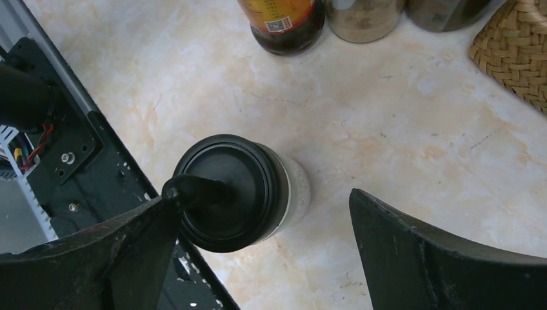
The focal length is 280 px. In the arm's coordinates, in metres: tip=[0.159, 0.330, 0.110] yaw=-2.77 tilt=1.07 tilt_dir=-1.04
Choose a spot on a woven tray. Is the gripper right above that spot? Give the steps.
Woven tray: pixel (507, 51)
Where the gripper would land: (266, 195)
Gap right in the image ~ 0.148 m
Gap up in the image ~ 0.095 m
Image right, in the arm's axes = (cos(yaw), sin(yaw)) = (cos(-2.77), sin(-2.77)) = (-0.932, -0.363)
Image up, in the arm's axes = (-sin(yaw), cos(yaw)) = (0.363, -0.932)
Move = gap right * image right + gap up * image up = 0.148 * (-0.932, -0.363) + 0.095 * (0.363, -0.932) = (-0.103, -0.142) m
New position = tip + move = (0.159, 0.330) + (-0.103, -0.142) = (0.056, 0.188) m
Length of the move = sqrt((-0.103)**2 + (-0.142)**2) = 0.175 m
Lined up (within 0.02 m)? 0.175 >= 0.02, so no
